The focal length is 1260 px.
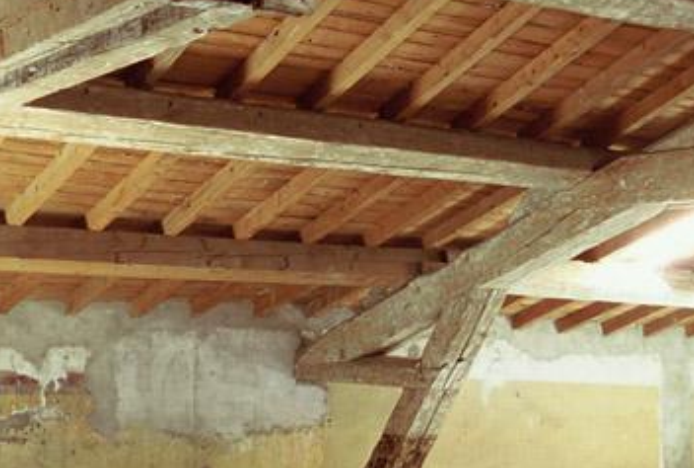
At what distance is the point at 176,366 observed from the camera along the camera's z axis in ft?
28.0

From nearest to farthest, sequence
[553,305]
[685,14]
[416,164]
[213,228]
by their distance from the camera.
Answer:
[685,14]
[416,164]
[213,228]
[553,305]

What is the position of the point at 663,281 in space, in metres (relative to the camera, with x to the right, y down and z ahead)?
(2.11, 0.32, 8.60)

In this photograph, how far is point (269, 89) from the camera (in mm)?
5983

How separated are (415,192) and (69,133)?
282cm

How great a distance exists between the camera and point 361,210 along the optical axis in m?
7.67

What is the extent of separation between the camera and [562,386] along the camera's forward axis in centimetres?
1032

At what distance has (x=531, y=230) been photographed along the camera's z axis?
7121 mm

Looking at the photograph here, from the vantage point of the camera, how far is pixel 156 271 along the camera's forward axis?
7352 millimetres

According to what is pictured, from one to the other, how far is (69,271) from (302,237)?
5.08 ft

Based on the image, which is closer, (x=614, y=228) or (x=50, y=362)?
(x=614, y=228)

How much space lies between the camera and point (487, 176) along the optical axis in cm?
657

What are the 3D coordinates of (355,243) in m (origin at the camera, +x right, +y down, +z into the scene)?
(0.05, 0.06, 8.26)

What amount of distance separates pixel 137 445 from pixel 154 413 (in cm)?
24

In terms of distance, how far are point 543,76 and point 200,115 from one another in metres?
1.68

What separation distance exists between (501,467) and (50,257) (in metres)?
4.47

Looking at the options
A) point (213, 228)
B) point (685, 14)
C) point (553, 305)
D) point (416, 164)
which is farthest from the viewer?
point (553, 305)

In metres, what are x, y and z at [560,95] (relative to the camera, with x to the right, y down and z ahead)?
(1.09, -0.71, 6.55)

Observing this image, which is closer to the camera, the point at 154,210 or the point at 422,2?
the point at 422,2

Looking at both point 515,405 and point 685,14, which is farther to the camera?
point 515,405

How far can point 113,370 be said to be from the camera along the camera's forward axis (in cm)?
825

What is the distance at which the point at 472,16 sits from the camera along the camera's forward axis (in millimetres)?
5662

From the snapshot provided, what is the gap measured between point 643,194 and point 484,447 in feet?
12.8
